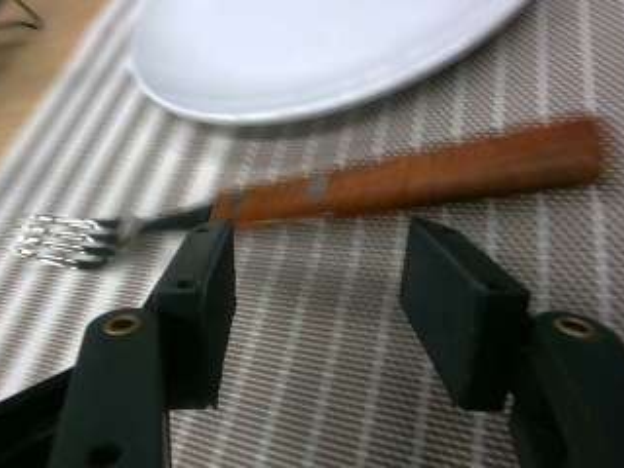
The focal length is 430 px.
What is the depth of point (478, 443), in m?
0.10
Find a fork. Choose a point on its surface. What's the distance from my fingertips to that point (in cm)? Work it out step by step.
Where the fingertips would meet: at (311, 258), depth ≈ 11.2 cm
Fork: at (295, 199), depth ≈ 13.2 cm
Ahead = object depth - fingertip depth = 13.2 - 11.2 = 2.0 cm
Right of the fingertips ≈ -0.3 cm
Down from the fingertips ≈ -1.7 cm
Straight-line distance = √(ahead² + right² + down²) = √(2.0² + (-0.3)² + (-1.7)²) = 2.6 cm
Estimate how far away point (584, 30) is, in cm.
14.5
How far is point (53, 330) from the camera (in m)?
0.16
